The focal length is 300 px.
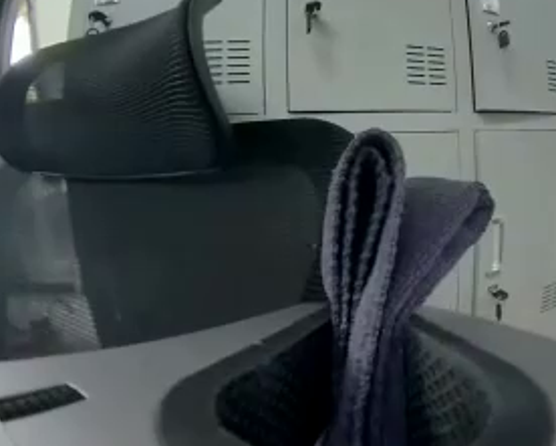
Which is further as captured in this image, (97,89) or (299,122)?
(97,89)

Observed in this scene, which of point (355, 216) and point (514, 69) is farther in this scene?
point (514, 69)

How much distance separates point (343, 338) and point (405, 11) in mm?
467

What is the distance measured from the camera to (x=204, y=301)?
25.7 cm

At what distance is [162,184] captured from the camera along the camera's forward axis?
0.903 ft

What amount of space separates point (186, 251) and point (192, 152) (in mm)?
81

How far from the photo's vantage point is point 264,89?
387 mm

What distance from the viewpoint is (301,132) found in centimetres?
22.6

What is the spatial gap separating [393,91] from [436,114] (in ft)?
0.250

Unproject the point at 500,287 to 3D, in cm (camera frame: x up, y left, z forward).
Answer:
(-13.5, -38.4, 46.3)

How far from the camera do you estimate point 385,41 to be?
370mm

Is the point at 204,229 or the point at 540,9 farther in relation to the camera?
the point at 540,9

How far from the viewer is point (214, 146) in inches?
8.42

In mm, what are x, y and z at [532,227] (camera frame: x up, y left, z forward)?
(-30, -451, 439)

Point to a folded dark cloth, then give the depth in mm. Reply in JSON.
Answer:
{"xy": [385, 259], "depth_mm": 91}

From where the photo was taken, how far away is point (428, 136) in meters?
0.400

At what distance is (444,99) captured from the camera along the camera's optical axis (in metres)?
0.387

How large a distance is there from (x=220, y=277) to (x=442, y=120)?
0.374 metres
